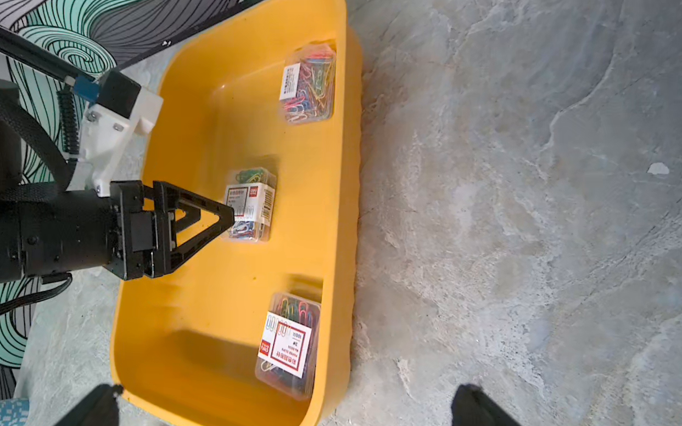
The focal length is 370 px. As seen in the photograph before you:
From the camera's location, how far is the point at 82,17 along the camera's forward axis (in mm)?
543

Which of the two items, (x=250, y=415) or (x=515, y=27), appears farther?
(x=515, y=27)

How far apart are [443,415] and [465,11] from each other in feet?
0.962

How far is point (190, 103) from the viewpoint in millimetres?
440

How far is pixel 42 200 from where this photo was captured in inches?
8.51

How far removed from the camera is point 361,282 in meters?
0.313

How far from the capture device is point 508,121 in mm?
292

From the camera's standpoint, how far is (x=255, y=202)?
1.144ft

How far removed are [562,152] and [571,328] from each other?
0.345ft

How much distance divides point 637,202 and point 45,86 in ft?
2.951

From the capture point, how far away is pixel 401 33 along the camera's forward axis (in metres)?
0.351

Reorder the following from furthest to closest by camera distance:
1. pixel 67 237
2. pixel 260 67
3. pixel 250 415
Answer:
pixel 260 67 → pixel 250 415 → pixel 67 237

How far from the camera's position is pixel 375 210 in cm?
32.2

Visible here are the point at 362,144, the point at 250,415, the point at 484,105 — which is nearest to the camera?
the point at 250,415

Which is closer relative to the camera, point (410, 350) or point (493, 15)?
point (410, 350)

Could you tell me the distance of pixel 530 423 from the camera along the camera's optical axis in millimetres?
249

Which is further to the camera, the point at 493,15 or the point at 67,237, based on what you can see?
the point at 493,15

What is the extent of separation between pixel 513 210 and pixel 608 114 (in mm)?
79

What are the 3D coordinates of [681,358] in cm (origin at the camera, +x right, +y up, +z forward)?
(17.4, -7.0, 23.0)

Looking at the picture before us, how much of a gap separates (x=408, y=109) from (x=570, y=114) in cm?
11.1

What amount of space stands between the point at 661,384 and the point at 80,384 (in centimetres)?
55.9

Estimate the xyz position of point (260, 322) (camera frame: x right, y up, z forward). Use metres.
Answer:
(-0.076, -0.095, 0.343)

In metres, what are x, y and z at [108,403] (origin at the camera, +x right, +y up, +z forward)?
(-0.059, -0.045, 0.086)
